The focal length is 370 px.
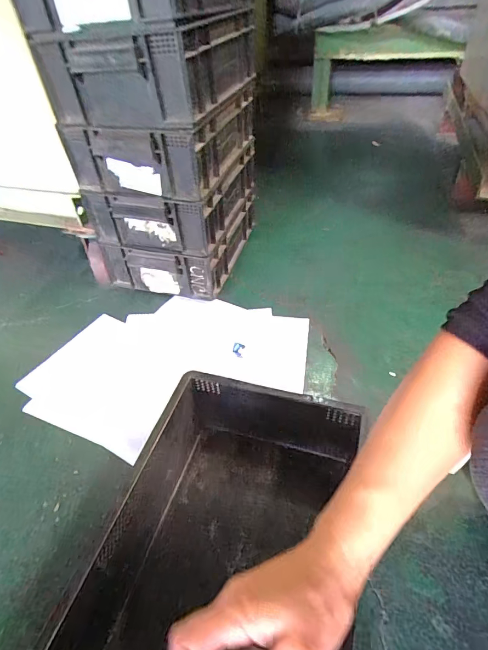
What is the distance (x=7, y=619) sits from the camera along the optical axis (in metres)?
0.412

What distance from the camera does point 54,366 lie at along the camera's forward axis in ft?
2.249

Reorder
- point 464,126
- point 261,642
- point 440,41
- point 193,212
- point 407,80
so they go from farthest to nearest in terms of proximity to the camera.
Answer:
point 407,80 > point 440,41 > point 464,126 > point 193,212 > point 261,642

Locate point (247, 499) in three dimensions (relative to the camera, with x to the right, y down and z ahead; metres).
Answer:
(0.005, 0.234, 0.495)

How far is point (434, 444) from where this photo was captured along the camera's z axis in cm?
24.9

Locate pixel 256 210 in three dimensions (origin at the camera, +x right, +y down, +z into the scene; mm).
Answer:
(33, -291, 930)

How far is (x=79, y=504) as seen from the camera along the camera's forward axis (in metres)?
0.500

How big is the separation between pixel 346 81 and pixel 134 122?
154.1 centimetres

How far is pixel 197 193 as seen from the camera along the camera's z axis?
0.608 metres

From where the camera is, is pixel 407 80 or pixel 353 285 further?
pixel 407 80

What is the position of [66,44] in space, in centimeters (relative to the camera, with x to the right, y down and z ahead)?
(-24.0, -38.0, 49.7)

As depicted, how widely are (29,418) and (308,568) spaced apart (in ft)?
1.795

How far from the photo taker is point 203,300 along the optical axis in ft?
2.544

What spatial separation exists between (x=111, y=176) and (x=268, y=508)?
583 millimetres

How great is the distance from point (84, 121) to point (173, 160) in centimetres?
15.3

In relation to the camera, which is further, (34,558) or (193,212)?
(193,212)

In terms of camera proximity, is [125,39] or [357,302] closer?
[125,39]

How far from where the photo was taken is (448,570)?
1.374 feet

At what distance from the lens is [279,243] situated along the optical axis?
97.9cm

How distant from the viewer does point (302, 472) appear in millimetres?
511

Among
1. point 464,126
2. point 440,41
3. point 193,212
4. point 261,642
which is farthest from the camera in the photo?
point 440,41

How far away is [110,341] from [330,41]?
5.047 feet

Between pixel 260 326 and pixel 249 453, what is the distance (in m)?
0.278
